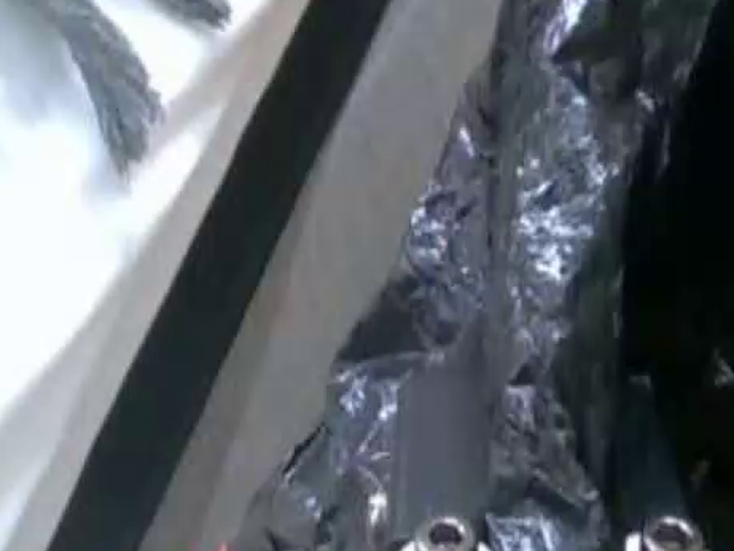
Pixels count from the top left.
So how far away from us is the spot at [86, 123] in this picture, in millimeters? Answer in JSON.
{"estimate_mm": 315}
So how far away from us is the spot at [290, 327] in this picture, in millimeters? Answer in JSON.
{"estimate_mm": 494}
So how far away from us is the spot at [244, 233] in this picture, in millimeters? Answer in JSON.
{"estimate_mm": 443}
So how far away from us is the spot at [142, 322] in this picture, in millimeters? Answer in JSON.
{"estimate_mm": 362}
So how far away from us is the spot at [61, 187] in this picture, in millimeters? Answer in JSON.
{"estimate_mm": 305}
So how far away from us is the spot at [177, 32] in this picture, in millimeters? Answer in JSON.
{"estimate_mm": 352}
How far away does the spot at [290, 195] sit from the point where this was shot, in millimeters? Answer in JSON.
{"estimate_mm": 483}
